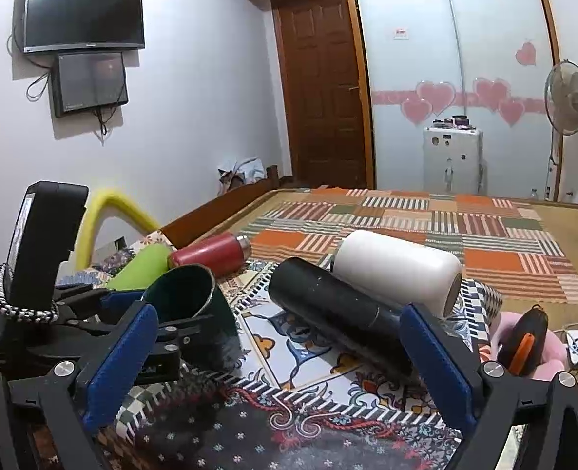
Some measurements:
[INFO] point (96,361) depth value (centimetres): 7.0
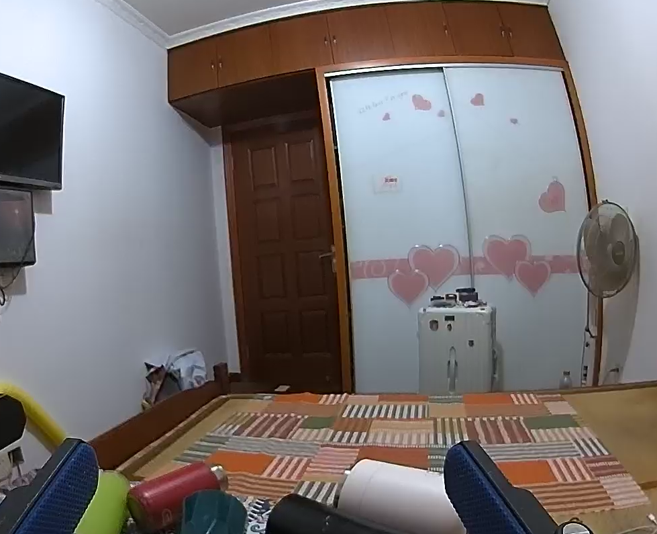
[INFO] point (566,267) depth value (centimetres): 210.7
